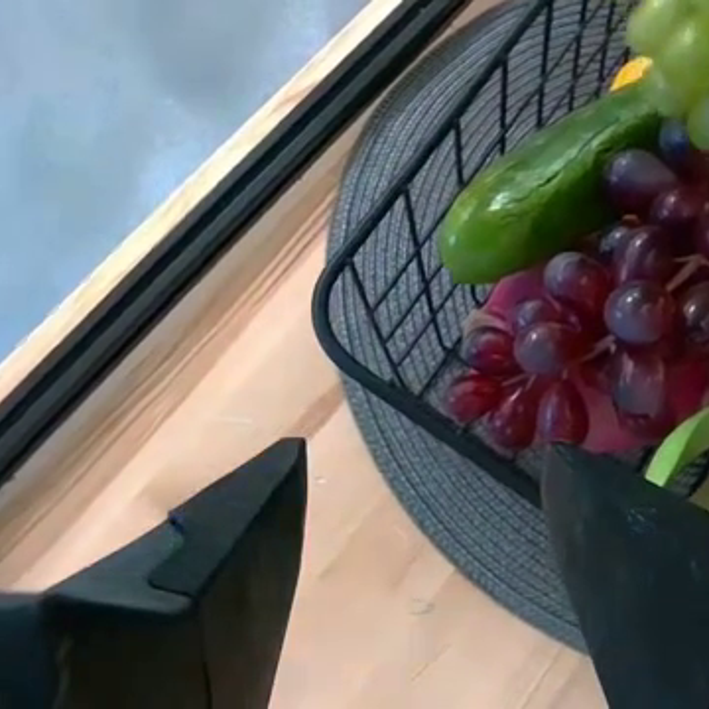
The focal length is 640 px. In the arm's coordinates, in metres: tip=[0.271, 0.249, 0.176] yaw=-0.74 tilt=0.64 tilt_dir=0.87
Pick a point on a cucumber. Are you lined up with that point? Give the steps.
Cucumber: at (528, 207)
Where the gripper would land if lowered vertically: (415, 521)
Gap right in the image ≈ 0.037 m
Gap up in the image ≈ 0.096 m
Image right, in the arm's axes = (cos(yaw), sin(yaw)) = (cos(-0.74), sin(-0.74)) = (0.738, -0.674)
Image up, in the arm's axes = (-sin(yaw), cos(yaw)) = (0.674, 0.738)
Move = gap right × image right + gap up × image up = 0.037 × (0.738, -0.674) + 0.096 × (0.674, 0.738) = (0.092, 0.046) m
Goal = tip + move = (0.271, 0.249) + (0.092, 0.046) = (0.363, 0.295) m
Length of the move = √(0.092² + 0.046²) = 0.103 m
Lined up (within 0.02 m)? 0.103 ≥ 0.02, so no
